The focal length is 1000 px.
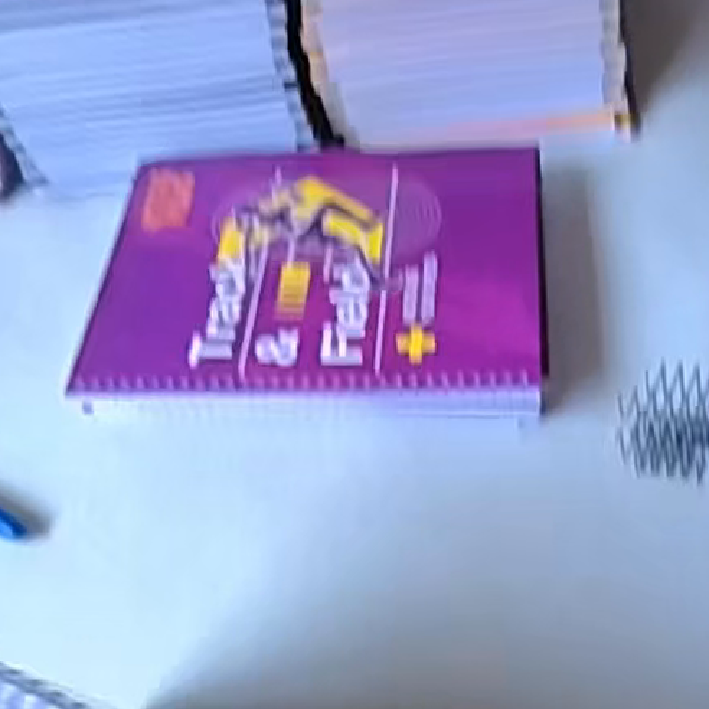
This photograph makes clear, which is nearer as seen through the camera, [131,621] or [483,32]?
[131,621]

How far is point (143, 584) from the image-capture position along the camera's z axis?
0.41 m

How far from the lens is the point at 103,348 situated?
0.44m

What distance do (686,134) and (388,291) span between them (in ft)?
0.68

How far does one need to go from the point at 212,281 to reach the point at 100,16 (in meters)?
0.15

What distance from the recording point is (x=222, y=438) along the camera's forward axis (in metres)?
0.44

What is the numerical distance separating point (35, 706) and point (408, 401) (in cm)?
21.1

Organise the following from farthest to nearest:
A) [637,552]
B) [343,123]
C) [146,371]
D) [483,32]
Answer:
1. [343,123]
2. [483,32]
3. [146,371]
4. [637,552]

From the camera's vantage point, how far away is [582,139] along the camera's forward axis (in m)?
0.54

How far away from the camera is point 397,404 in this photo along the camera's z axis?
41.0 cm

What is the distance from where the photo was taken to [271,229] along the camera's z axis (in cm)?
47.0

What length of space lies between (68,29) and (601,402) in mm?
310

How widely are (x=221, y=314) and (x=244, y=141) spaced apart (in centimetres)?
13.0

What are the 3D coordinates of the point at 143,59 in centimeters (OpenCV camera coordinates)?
(-10.3, -14.5, 50.6)

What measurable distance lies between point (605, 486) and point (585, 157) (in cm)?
20.6

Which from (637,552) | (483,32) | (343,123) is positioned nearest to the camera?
(637,552)

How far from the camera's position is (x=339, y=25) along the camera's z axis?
1.608 ft

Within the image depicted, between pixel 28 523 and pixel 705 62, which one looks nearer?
pixel 28 523

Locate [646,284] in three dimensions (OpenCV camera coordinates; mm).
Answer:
(139, -33, 467)

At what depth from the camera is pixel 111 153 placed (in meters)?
0.54

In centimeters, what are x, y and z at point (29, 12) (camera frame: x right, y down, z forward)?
(-15.3, -16.2, 49.1)

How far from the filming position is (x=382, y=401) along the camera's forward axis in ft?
1.35

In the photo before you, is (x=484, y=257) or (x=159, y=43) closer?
(x=484, y=257)
